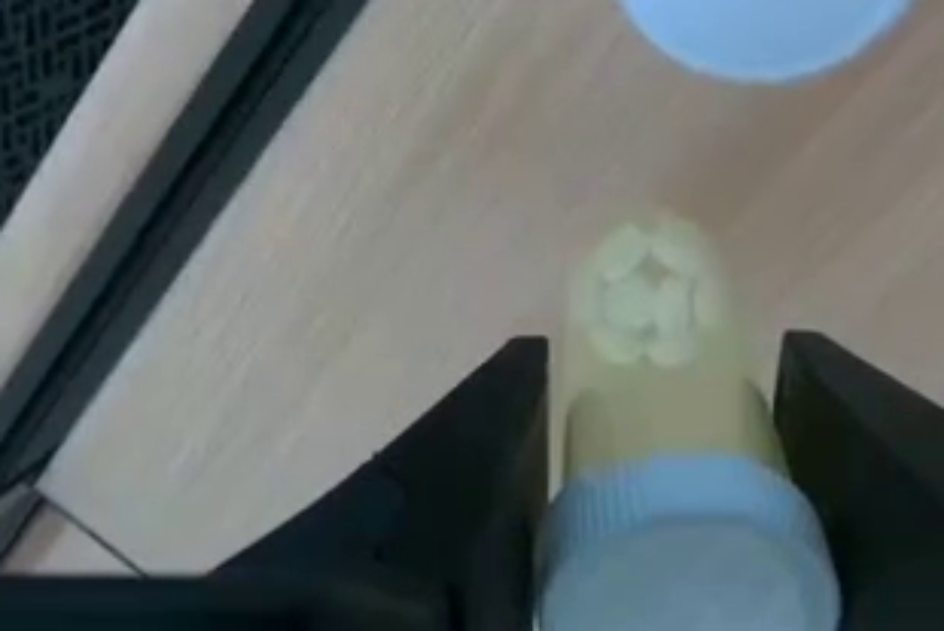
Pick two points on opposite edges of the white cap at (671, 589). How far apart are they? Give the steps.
Real size ≈ 2.4 cm
Edge pixels: (540, 589), (838, 589)
Size in pixels = 838 − 540 = 298 px
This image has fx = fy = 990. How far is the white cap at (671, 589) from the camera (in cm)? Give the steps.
Depth = focal length × real size / size in pixels = 990 × 2.4 / 298 = 8.0 cm
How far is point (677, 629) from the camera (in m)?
0.079
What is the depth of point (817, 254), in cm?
14.8
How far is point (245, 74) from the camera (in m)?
0.184
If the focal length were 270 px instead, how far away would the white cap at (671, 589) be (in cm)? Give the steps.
Depth = focal length × real size / size in pixels = 270 × 2.4 / 298 = 2.2 cm
